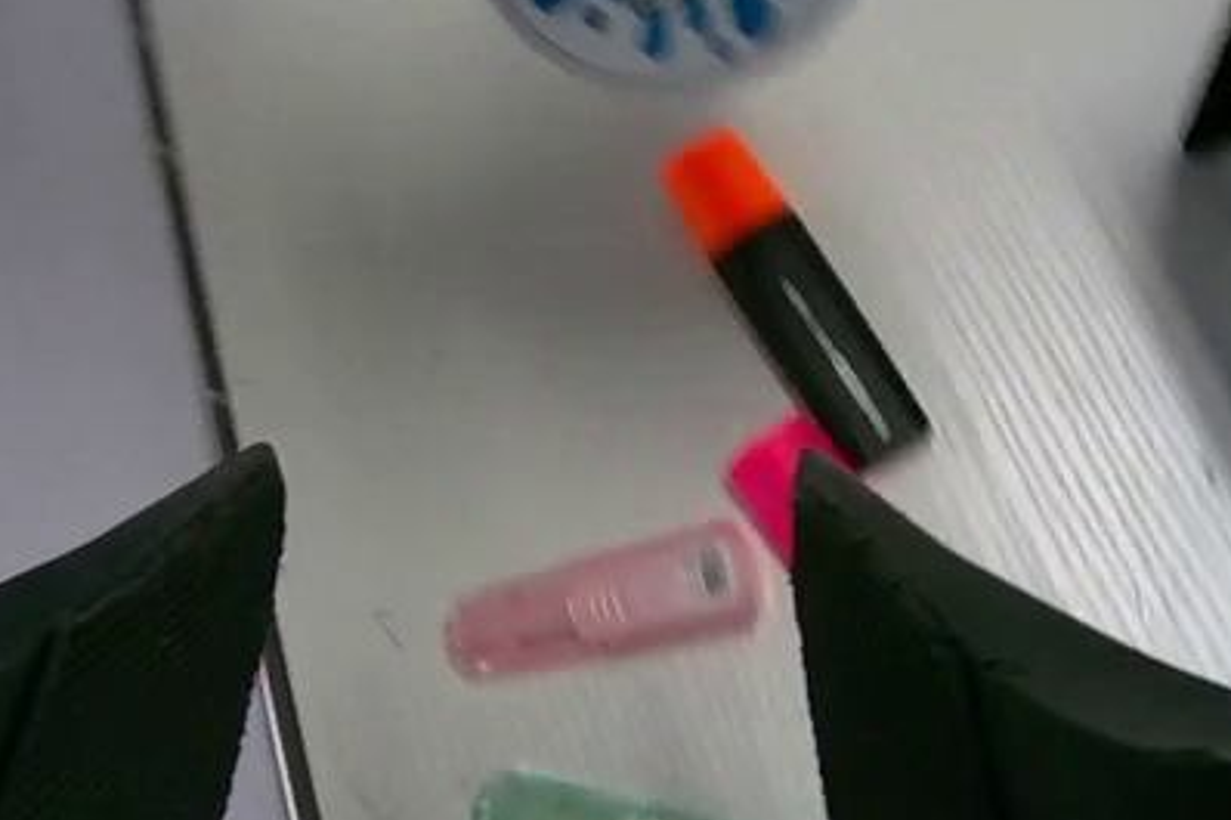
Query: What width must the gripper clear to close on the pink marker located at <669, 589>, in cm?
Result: 2.5cm
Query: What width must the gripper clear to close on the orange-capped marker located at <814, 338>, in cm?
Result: 2.6cm
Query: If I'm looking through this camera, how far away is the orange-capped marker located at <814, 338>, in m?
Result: 0.319m
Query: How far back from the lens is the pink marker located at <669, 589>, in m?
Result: 0.308m
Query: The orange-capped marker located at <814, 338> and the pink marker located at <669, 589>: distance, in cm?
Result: 7.5cm
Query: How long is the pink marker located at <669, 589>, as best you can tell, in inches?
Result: 3.4in
